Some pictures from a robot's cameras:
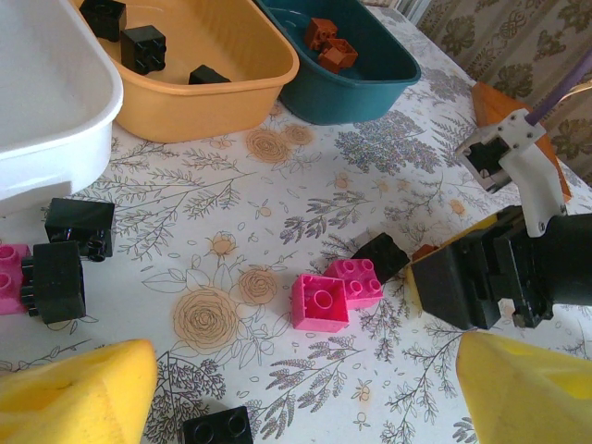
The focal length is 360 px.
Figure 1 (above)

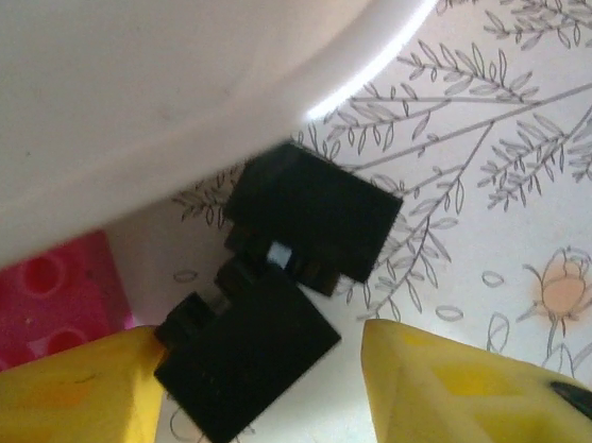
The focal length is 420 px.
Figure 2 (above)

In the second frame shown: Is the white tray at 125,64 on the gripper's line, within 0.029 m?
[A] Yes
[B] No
[B]
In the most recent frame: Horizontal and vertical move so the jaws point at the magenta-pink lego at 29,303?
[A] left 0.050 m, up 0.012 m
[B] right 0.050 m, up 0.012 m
[A]
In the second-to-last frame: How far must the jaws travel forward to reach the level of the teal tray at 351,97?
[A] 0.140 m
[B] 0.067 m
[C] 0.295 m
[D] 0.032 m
[C]
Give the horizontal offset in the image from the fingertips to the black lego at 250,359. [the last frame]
left 0.003 m
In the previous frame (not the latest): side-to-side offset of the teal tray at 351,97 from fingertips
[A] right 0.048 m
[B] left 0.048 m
[A]
